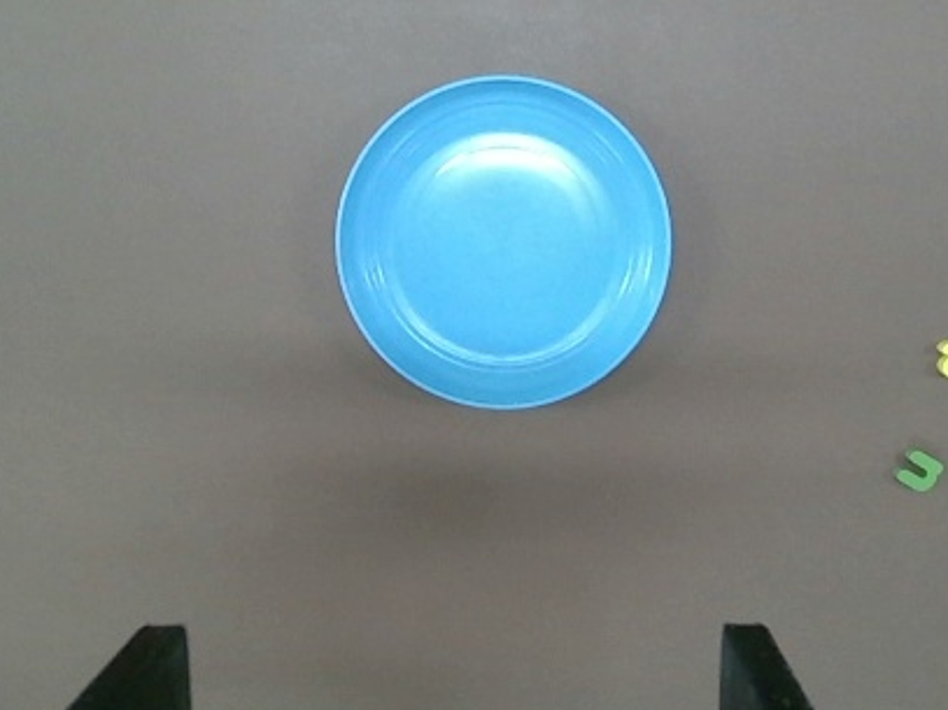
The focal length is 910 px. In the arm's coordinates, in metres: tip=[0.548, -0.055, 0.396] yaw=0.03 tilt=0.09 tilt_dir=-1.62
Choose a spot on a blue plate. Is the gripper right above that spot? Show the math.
Blue plate: pixel (506, 245)
Spot straight below the gripper: (502, 290)
Gap right in the picture ≈ 0.004 m
Gap up in the picture ≈ 0.027 m
Picture right, in the arm's axes = (cos(yaw), sin(yaw)) = (cos(0.03), sin(0.03)) = (1.000, 0.030)
Picture up, in the arm's axes = (-sin(yaw), cos(yaw)) = (-0.030, 1.000)
Move = gap right * picture right + gap up * picture up = 0.004 * (1.000, 0.030) + 0.027 * (-0.030, 1.000) = (0.003, 0.027) m
Target = tip + move = (0.548, -0.055) + (0.003, 0.027) = (0.551, -0.028) m
Length of the move = sqrt(0.003^2 + 0.027^2) = 0.027 m
Lined up (within 0.02 m)? 0.027 >= 0.02, so no
